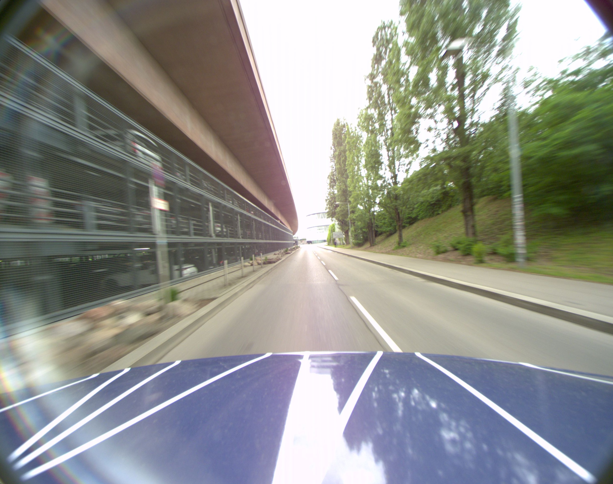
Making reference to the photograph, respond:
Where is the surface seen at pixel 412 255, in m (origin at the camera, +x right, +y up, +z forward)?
(8.85, -0.92, 18.22)

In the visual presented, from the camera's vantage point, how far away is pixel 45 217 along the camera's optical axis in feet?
15.4

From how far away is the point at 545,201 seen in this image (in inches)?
390

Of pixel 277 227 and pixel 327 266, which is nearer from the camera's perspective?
pixel 327 266

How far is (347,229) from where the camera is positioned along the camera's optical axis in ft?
169

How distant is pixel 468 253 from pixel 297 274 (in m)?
9.78

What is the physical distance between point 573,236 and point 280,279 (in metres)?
13.0

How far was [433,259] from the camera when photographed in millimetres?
13939

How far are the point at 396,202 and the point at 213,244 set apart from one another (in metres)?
16.7

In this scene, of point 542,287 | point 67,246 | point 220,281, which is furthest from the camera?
point 220,281

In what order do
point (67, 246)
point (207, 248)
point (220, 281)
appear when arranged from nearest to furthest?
1. point (67, 246)
2. point (220, 281)
3. point (207, 248)

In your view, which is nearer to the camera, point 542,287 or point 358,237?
point 542,287

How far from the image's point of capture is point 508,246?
32.9 feet

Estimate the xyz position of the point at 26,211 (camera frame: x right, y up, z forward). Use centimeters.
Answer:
(-572, 67, 438)

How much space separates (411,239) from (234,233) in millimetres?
18202

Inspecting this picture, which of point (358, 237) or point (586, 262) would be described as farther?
point (358, 237)

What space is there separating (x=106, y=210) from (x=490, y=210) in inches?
883

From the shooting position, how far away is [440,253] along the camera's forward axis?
15239 millimetres

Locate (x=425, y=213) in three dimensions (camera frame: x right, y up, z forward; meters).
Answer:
(14.91, 3.91, 27.28)

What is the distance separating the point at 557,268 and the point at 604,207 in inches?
156

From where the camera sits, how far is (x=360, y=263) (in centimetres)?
1530

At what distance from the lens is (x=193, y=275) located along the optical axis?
10.4m

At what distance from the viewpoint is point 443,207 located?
24.2 meters
